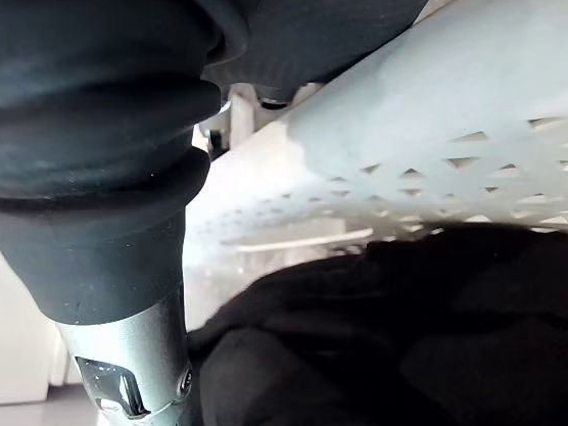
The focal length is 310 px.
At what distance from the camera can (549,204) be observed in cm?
10.0

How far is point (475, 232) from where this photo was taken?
0.14 meters

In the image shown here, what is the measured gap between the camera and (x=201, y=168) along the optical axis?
0.217ft

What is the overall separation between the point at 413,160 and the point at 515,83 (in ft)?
0.09

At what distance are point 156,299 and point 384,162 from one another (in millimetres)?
69

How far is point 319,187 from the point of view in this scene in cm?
10.7

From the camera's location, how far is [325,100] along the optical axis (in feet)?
0.28

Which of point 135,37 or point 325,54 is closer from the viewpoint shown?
point 135,37

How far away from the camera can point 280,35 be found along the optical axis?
2.54 inches

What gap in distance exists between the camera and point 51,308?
0.229 ft

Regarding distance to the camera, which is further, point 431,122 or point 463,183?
point 463,183

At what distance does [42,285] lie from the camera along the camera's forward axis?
0.07 m

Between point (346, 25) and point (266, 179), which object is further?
point (266, 179)

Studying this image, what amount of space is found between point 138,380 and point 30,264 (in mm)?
46

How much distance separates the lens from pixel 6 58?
3.4cm

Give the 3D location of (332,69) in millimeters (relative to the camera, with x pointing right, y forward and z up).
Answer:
(12, 79, 36)

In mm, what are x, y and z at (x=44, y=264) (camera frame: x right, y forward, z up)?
(-47, 59, -10)

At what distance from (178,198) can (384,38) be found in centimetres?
5.7

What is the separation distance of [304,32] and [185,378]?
0.353 feet

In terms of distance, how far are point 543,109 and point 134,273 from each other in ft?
0.29

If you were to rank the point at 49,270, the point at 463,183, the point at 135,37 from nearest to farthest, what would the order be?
1. the point at 135,37
2. the point at 49,270
3. the point at 463,183

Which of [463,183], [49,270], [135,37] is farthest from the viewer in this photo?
[463,183]

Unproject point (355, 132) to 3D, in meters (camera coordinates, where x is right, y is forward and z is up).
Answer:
(0.018, 0.082, 0.021)
